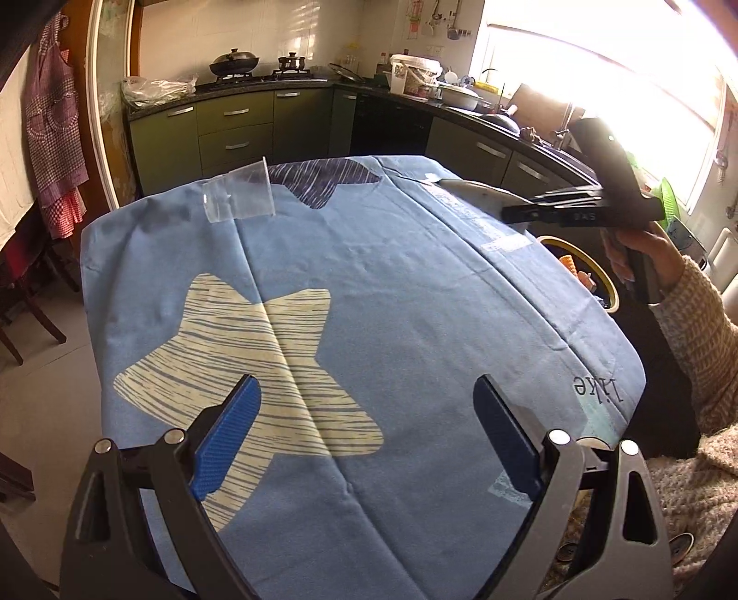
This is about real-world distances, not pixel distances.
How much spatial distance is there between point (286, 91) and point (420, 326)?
5.681 ft

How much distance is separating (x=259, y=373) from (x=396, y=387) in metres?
0.103

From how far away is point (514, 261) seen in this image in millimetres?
345

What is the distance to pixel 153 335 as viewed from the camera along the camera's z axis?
199 mm

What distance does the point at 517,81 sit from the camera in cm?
104.8

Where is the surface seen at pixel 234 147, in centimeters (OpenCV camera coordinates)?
(-79.2, -93.1, 138.7)

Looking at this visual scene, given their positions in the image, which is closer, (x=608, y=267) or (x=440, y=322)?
(x=440, y=322)

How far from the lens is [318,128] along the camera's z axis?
62.65 inches

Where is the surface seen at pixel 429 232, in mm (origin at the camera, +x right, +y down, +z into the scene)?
(82, -92, 356)

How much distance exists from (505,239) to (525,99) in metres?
1.300

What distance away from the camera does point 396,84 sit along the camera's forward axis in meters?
1.055

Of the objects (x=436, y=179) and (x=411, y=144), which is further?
(x=411, y=144)

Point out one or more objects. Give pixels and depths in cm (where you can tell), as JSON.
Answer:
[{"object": "wrapper", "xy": [475, 192], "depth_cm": 27.3}, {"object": "clear plastic cup", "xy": [240, 196]}, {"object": "yellow-rimmed bin", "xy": [604, 286], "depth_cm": 47.0}]

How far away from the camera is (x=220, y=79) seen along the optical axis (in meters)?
1.188

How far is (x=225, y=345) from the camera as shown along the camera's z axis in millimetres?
208

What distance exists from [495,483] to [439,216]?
1.141 feet

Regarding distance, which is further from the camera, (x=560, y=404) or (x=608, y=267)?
(x=608, y=267)

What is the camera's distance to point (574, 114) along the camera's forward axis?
843mm
